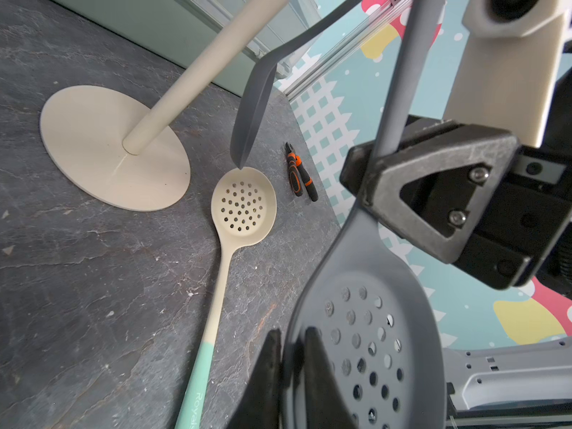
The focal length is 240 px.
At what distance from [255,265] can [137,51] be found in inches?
12.73

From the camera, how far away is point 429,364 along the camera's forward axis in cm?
13.1

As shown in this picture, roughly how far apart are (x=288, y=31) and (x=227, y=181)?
279 millimetres

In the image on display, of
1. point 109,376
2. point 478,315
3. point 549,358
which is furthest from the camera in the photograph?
point 478,315

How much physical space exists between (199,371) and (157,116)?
228 mm

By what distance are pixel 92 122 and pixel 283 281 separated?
303mm

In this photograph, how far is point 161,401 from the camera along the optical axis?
0.652ft

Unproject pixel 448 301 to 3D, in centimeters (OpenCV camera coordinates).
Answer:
(44.0, 21.9, 63.9)

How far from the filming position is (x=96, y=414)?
16.8 centimetres

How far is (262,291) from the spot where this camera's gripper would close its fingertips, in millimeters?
255

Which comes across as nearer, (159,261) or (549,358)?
(159,261)

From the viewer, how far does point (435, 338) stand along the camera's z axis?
130 millimetres

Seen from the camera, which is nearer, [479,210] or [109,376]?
[479,210]

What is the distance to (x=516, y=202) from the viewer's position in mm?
112

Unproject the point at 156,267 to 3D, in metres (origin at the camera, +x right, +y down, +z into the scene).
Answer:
(-0.126, 0.048, 0.238)

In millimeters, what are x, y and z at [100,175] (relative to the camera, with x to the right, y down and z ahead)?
(-172, -34, 227)

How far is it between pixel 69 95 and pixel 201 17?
18.3 centimetres

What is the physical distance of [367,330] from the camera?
0.121 meters

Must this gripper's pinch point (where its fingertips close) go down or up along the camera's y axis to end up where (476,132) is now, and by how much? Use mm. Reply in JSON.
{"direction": "up", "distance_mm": 81}

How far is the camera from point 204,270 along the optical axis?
0.280m

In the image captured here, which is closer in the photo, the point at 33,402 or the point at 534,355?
the point at 33,402

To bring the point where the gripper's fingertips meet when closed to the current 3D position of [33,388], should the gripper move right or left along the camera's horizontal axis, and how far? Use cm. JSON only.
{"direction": "left", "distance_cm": 15.6}

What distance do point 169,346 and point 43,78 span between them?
0.257 meters

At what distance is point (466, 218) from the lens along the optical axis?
0.108 m

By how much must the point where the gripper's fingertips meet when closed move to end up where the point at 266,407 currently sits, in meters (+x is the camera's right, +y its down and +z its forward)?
(-0.008, -0.003, -0.035)

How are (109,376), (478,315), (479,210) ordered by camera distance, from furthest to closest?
(478,315) > (109,376) > (479,210)

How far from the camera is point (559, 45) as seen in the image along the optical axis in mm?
98
